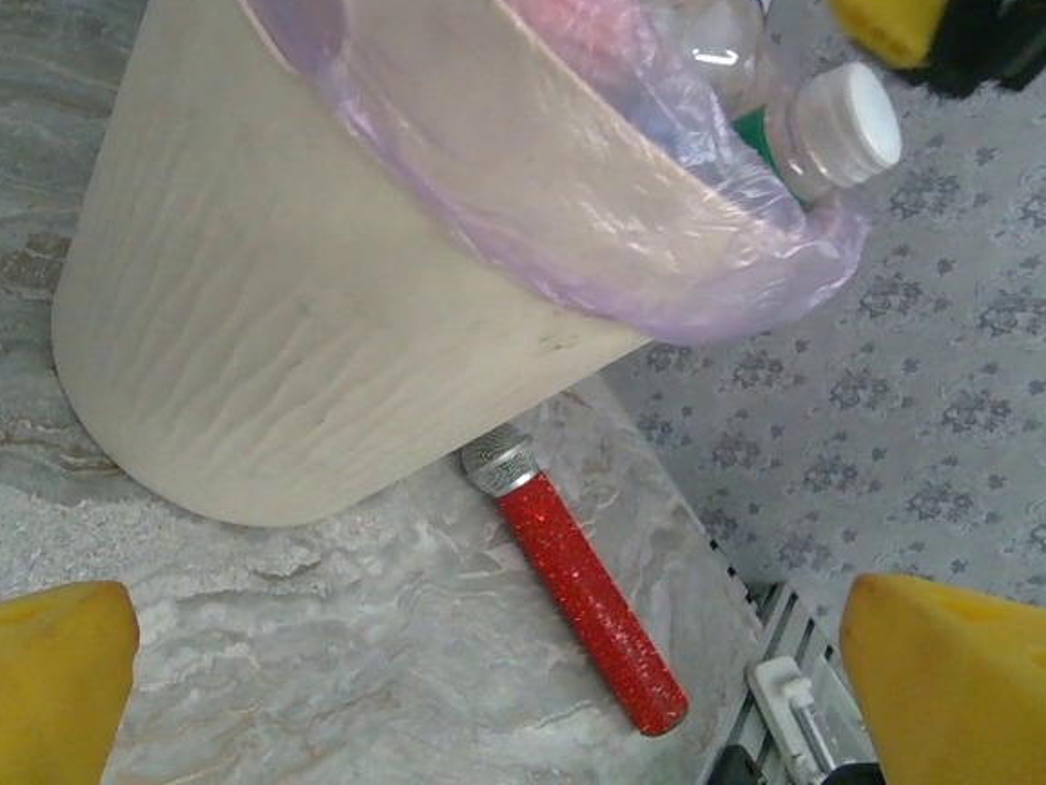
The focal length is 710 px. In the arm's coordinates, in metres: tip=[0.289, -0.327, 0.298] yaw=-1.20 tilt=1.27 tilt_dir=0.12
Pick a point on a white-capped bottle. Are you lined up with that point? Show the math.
White-capped bottle: at (825, 136)
Spot straight below the gripper: below the image
Gap right in the image ≈ 0.116 m
Gap up in the image ≈ 0.180 m
Image right, in the arm's axes = (cos(yaw), sin(yaw)) = (cos(-1.20), sin(-1.20)) = (0.362, -0.932)
Image up, in the arm's axes = (-sin(yaw), cos(yaw)) = (0.932, 0.362)
Move = gap right * image right + gap up * image up = 0.116 * (0.362, -0.932) + 0.180 * (0.932, 0.362) = (0.210, -0.043) m
Target = tip + move = (0.289, -0.327) + (0.210, -0.043) = (0.499, -0.370) m
Distance to move = sqrt(0.210^2 + (-0.043)^2) = 0.214 m
Lined up (within 0.02 m)? 0.214 >= 0.02, so no
